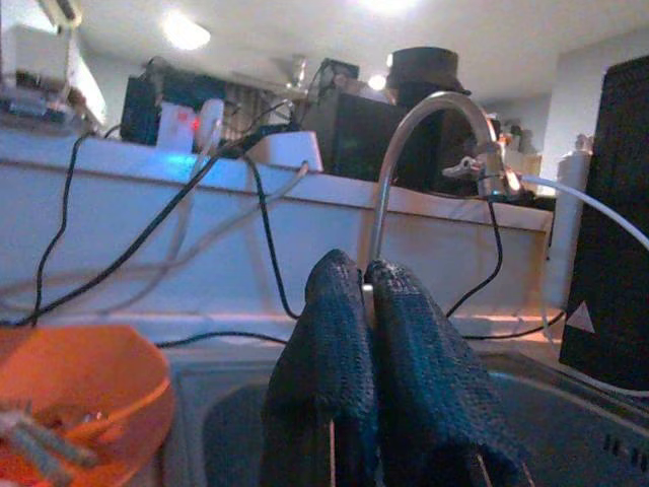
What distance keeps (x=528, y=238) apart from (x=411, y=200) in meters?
0.261

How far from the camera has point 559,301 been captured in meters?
0.629

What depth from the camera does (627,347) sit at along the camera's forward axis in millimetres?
530

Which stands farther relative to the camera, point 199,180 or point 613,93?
point 613,93

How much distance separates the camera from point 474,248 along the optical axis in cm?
67.3

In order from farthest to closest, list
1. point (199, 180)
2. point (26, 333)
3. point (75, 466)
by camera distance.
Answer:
point (199, 180) → point (26, 333) → point (75, 466)

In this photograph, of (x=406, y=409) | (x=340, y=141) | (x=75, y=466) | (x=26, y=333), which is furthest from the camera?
(x=340, y=141)

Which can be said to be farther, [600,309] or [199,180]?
[600,309]

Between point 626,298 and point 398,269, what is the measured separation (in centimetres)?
58.4

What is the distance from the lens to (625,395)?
0.525 m

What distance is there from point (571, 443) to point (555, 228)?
31.1 cm

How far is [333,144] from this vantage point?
2.154ft

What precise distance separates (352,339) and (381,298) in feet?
0.054

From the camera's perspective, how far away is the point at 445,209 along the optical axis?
2.032 ft

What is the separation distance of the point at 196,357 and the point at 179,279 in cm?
9.9

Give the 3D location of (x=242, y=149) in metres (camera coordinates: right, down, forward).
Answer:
(-0.110, -0.119, 0.507)

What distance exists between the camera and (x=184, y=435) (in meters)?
0.336

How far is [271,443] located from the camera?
6.1cm

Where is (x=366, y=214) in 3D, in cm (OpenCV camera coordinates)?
(4.9, -4.4, 57.8)

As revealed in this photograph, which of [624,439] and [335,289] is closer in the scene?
[335,289]

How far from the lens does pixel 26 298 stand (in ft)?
1.395

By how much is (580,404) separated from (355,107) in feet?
1.698

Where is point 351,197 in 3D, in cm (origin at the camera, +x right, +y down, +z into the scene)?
(2.6, -6.5, 55.6)
